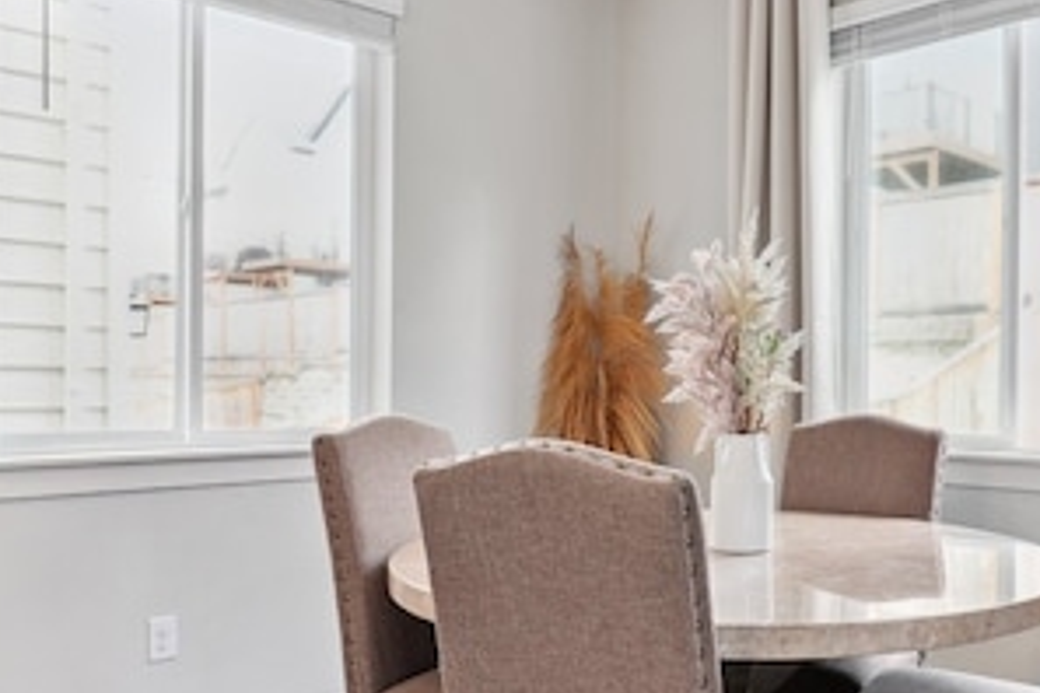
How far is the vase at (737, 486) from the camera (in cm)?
215.2
